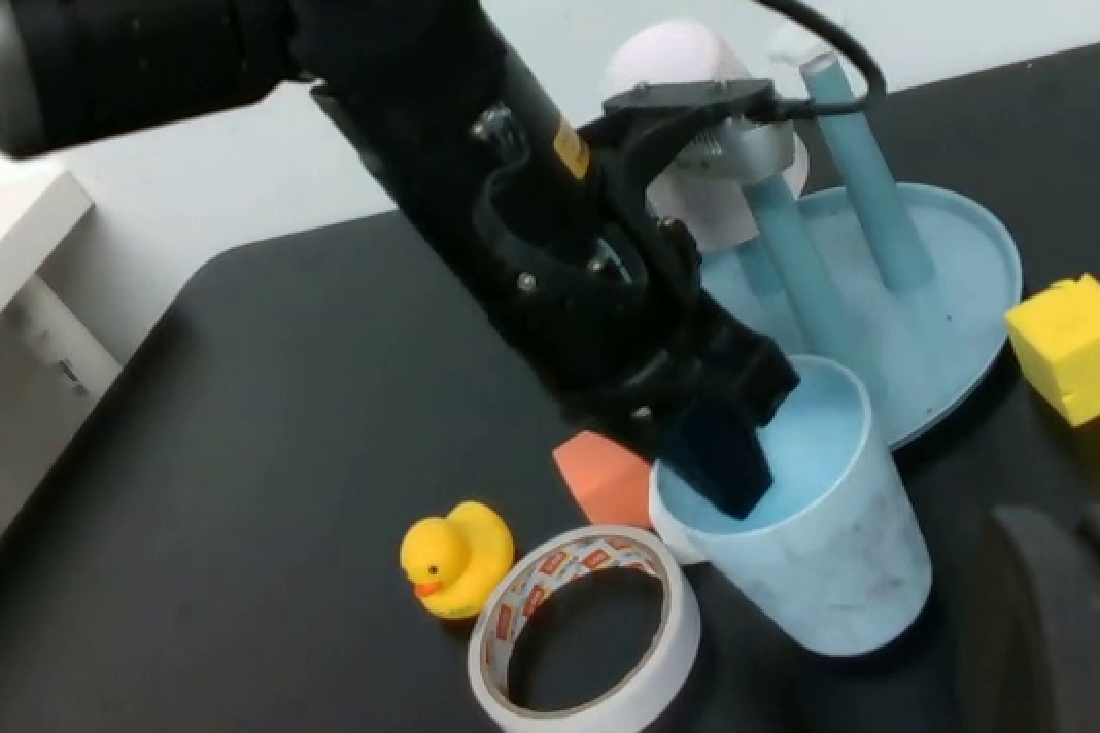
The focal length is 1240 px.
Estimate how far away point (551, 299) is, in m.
0.343
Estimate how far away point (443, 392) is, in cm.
63.7
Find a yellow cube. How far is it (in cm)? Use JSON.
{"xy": [1080, 351], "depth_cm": 43.7}
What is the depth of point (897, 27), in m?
0.671
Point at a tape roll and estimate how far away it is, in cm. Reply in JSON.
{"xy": [581, 552], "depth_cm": 48.7}
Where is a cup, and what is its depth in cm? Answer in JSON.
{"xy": [829, 552], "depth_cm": 37.3}
